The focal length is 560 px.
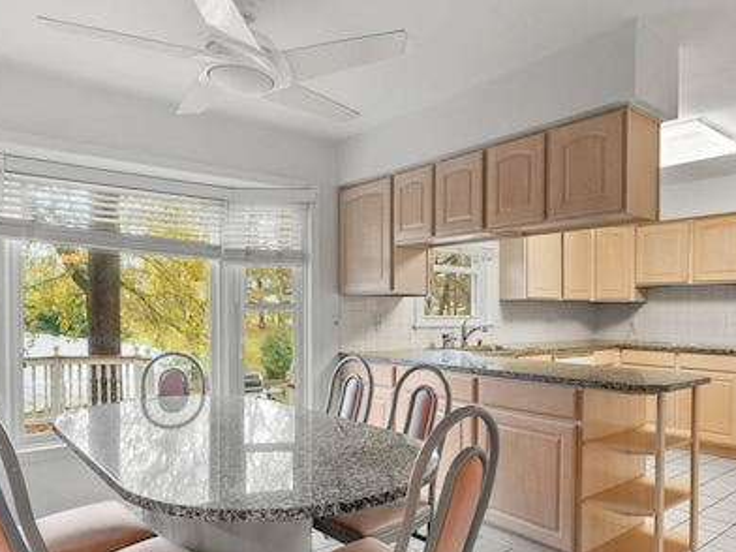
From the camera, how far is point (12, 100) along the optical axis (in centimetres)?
300

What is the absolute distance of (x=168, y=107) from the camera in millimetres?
3509

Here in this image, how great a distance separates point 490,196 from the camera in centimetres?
311

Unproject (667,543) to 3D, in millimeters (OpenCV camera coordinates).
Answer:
(1432, 1278, 2524)

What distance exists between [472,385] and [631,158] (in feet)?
4.71

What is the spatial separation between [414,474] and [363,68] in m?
2.30

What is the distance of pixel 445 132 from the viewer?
338cm

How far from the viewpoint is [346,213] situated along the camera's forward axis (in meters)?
4.19

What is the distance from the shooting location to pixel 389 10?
237cm

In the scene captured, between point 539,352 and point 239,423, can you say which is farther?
point 539,352

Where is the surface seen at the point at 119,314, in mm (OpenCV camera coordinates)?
(-1560, 251, 3580)

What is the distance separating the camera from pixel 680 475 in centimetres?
393

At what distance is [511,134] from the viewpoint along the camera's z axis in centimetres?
296

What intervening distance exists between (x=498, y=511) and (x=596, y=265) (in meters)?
3.41

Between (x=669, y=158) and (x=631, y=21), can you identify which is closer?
(x=631, y=21)

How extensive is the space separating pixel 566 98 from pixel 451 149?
0.80 metres

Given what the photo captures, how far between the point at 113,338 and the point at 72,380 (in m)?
0.33

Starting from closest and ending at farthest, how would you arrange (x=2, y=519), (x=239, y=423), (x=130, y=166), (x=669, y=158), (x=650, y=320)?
(x=2, y=519) → (x=239, y=423) → (x=130, y=166) → (x=669, y=158) → (x=650, y=320)

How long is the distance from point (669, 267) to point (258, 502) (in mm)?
5173

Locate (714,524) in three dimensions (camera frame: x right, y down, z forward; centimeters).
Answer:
(204, 146, 310)

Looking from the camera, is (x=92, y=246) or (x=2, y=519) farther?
(x=92, y=246)

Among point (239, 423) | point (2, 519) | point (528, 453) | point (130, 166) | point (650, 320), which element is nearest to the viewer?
point (2, 519)

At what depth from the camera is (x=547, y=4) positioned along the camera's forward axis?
7.50 feet
